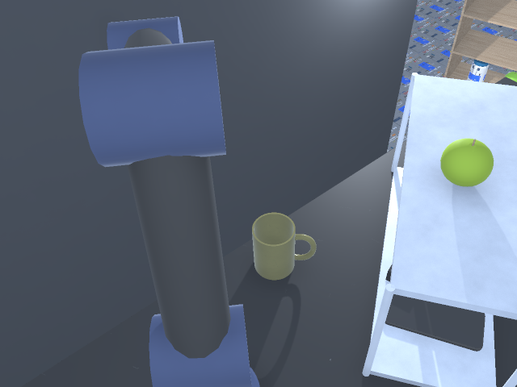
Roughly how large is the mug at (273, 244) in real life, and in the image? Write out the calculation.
Real span ≈ 9.9 cm
Edges: (253, 224), (293, 264)
Span in pixels = sqrt((293 - 253)^2 + (264 - 224)^2) = 57 px
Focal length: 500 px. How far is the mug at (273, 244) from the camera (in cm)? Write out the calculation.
Depth = focal length * real span / span in pixels = 500 * 9.9 / 57 = 86.8 cm
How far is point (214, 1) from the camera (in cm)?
96.7
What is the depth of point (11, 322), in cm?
111.0
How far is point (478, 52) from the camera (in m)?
2.09
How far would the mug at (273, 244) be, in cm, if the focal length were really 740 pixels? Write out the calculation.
Depth = focal length * real span / span in pixels = 740 * 9.9 / 57 = 128.5 cm
